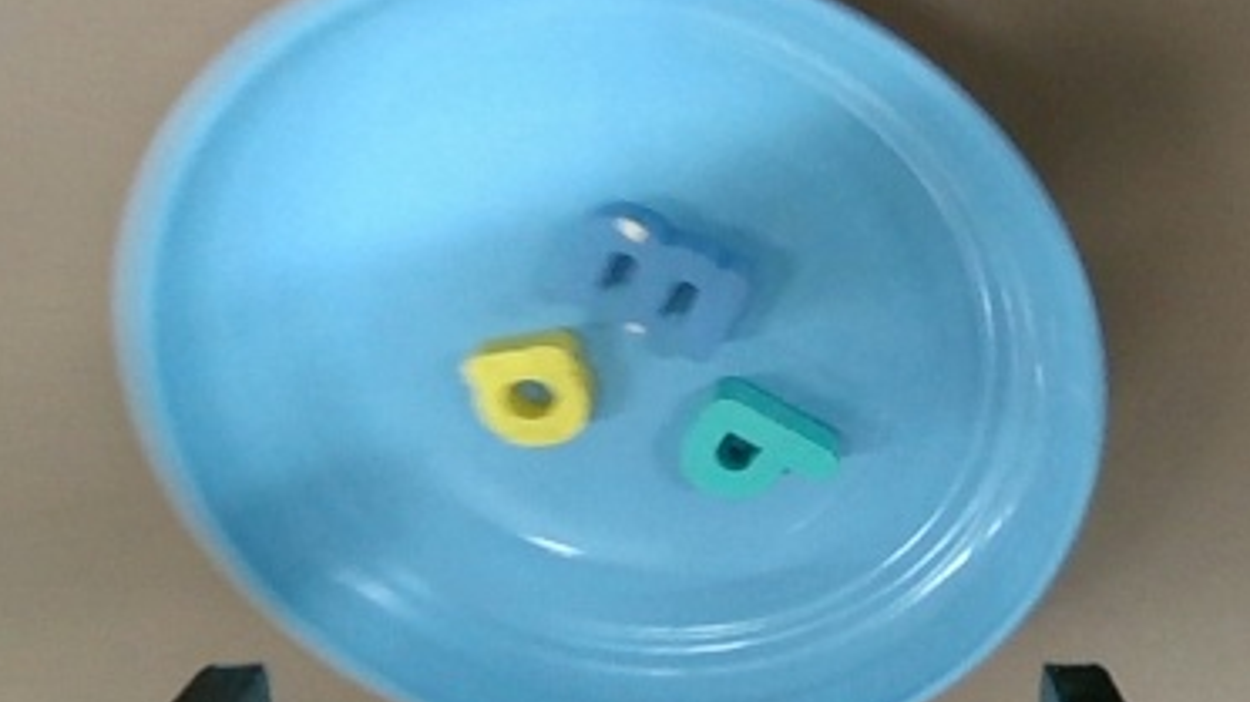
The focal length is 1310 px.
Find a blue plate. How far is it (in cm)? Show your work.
Location: (364, 203)
Endpoints: (135, 191), (1082, 506)
Span in the image = √((1082 − 135)² + (506 − 191)²) = 998 px
True span ≈ 19.7 cm
Depth = focal length × true span / span in the image = 1310 × 19.7 / 998 = 25.9 cm
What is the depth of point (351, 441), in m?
0.288
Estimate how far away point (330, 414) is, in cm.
28.6
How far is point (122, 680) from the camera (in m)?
0.343
